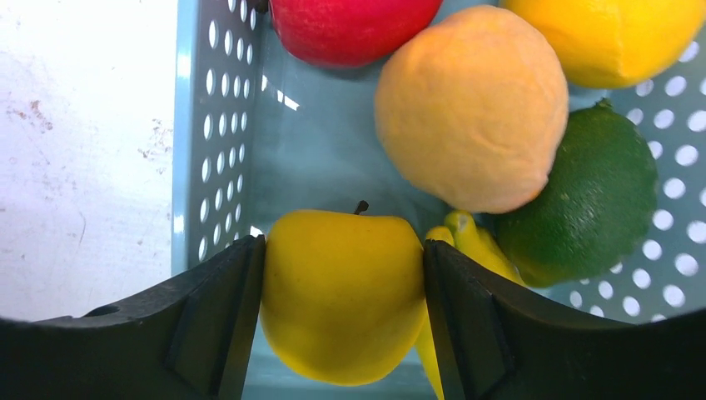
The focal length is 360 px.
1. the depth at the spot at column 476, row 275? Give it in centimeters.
9.7
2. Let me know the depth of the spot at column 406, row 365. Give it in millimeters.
239
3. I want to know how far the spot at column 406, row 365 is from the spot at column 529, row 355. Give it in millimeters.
196
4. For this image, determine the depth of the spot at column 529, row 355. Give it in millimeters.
61
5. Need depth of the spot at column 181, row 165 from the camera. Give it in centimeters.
11.3
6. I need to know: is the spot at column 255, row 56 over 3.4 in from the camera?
yes
